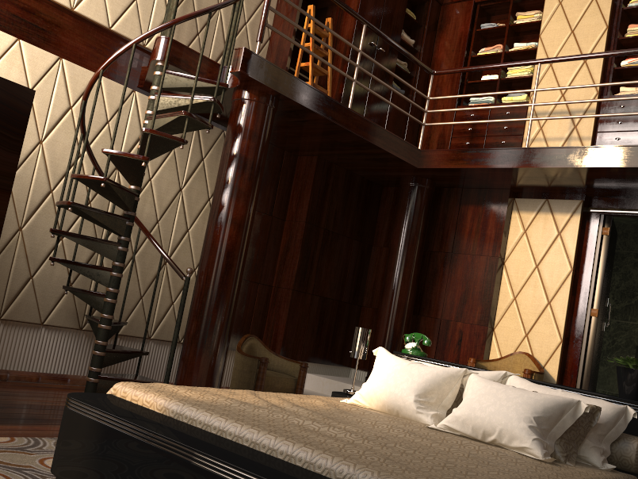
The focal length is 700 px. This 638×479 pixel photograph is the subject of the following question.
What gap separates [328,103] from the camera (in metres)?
5.13

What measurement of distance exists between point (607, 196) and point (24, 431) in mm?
4769

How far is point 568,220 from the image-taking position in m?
5.96

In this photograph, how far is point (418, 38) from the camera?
7199mm

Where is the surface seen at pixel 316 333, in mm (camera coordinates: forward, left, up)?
(6451, 23, -861)

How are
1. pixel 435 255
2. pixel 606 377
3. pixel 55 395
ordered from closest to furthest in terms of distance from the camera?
pixel 55 395
pixel 435 255
pixel 606 377

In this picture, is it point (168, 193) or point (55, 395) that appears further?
point (168, 193)

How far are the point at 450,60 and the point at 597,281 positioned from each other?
2.64 meters

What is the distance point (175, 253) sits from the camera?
5.45 metres

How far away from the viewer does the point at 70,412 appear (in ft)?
7.73

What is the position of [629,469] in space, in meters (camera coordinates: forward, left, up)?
(3.06, -1.32, -0.98)

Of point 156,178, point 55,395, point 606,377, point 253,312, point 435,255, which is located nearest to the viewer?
point 55,395

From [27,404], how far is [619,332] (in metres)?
5.60

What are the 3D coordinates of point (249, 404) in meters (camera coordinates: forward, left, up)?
(2.61, 0.26, -0.61)

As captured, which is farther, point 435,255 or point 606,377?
point 606,377

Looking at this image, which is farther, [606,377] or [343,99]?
[606,377]

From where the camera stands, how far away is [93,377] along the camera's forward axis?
4.31 meters

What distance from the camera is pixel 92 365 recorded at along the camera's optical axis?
4.32 metres

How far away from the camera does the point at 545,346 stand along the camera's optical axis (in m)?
5.85

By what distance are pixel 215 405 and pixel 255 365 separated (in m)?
2.62

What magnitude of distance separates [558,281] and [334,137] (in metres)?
2.20

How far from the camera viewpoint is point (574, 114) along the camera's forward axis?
611cm

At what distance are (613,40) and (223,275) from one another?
4011 mm
